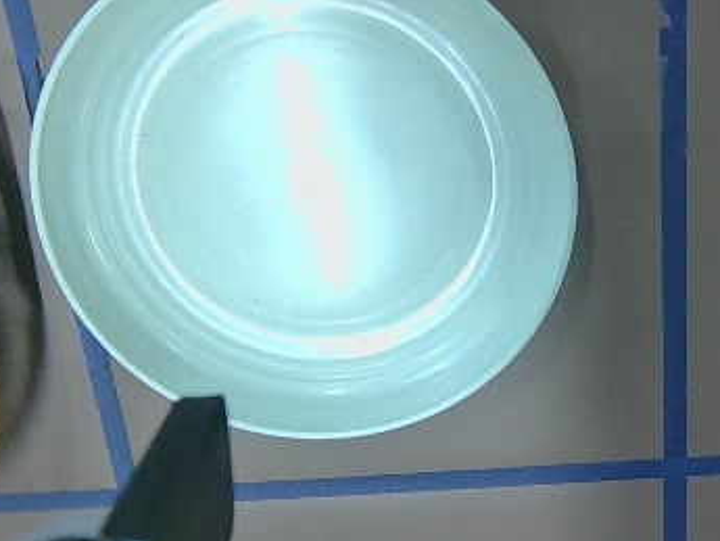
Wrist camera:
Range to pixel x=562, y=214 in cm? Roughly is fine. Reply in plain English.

Roughly 35 cm from the viewpoint.

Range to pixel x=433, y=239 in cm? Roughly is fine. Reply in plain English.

Roughly 37 cm from the viewpoint.

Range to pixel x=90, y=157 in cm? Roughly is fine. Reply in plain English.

Roughly 37 cm from the viewpoint.

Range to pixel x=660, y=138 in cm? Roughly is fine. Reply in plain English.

Roughly 35 cm from the viewpoint.

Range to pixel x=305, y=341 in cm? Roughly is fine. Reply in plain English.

Roughly 40 cm from the viewpoint.

